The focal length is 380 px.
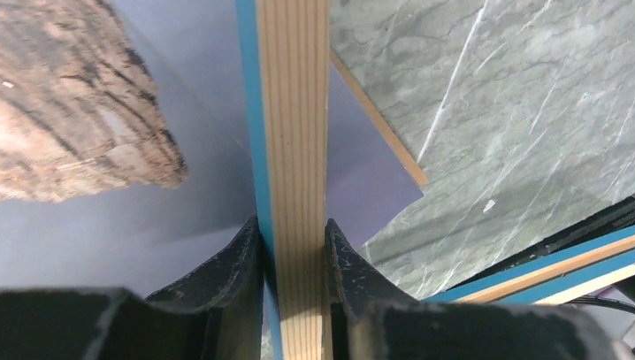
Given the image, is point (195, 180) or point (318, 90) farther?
point (195, 180)

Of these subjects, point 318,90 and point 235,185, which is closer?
point 318,90

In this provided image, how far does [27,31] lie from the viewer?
0.297 ft

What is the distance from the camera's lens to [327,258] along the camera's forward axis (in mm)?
114

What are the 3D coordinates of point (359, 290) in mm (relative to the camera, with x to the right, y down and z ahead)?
(9, 23, 80)

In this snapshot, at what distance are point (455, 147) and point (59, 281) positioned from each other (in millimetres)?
181

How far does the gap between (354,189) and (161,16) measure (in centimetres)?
10.6

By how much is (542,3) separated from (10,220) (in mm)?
219

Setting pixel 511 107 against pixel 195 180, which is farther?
pixel 511 107

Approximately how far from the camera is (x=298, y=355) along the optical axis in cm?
14.5

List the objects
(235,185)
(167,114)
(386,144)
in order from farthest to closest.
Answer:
(386,144), (235,185), (167,114)

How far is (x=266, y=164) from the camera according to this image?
3.95 inches

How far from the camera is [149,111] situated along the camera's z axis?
114 mm

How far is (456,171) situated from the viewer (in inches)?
8.11

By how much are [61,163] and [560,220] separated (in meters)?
0.333

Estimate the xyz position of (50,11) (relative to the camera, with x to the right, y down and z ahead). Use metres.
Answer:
(-0.065, -0.041, 0.091)

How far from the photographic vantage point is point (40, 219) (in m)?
0.117

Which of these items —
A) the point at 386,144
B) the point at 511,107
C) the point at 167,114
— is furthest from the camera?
the point at 511,107

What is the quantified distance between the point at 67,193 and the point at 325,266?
0.274ft

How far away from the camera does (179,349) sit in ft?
0.166

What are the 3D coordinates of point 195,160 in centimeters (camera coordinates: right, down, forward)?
(-4.2, -0.7, 13.1)

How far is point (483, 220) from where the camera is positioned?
9.79 inches
